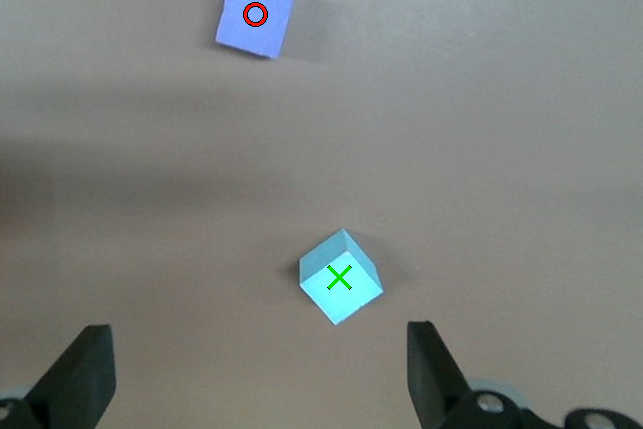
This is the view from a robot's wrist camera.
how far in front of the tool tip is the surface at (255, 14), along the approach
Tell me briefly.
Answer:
About 0.296 metres.
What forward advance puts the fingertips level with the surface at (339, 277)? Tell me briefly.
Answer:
That'd be 0.325 metres.
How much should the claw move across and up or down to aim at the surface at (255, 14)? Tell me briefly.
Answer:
It needs 0.022 metres to the left and 0.142 metres up.
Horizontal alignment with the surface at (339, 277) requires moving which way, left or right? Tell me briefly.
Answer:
Right, judging by the image.
